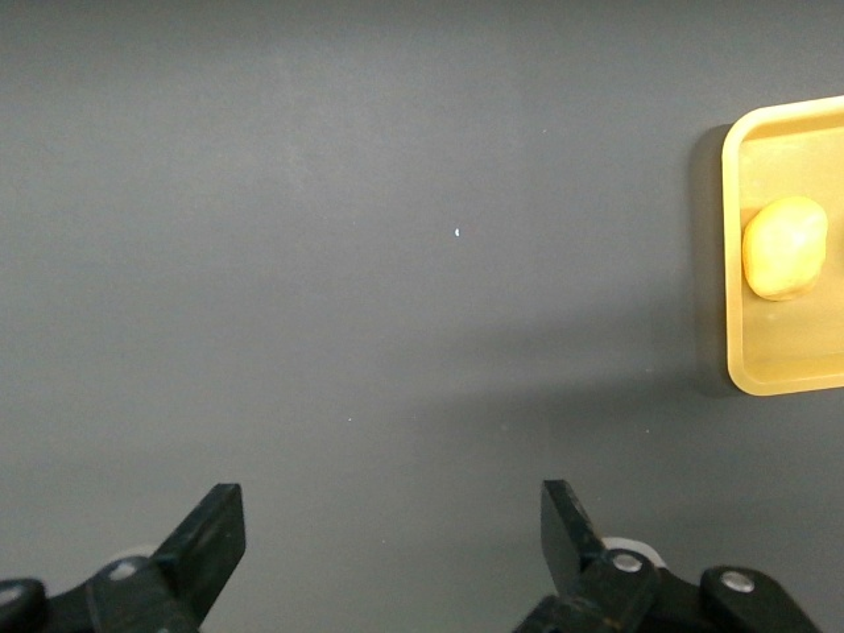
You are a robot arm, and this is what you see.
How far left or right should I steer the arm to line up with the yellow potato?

Right by 12.5in.

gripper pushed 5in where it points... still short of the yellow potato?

Yes.

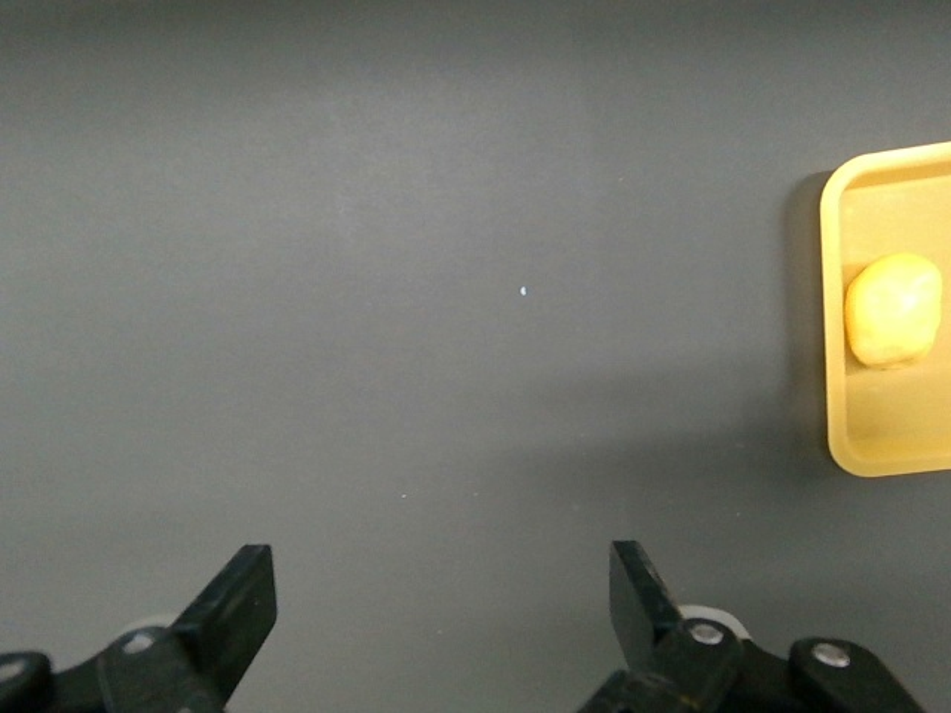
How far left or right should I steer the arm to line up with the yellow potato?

Right by 12.8in.

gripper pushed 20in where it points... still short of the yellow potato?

No.

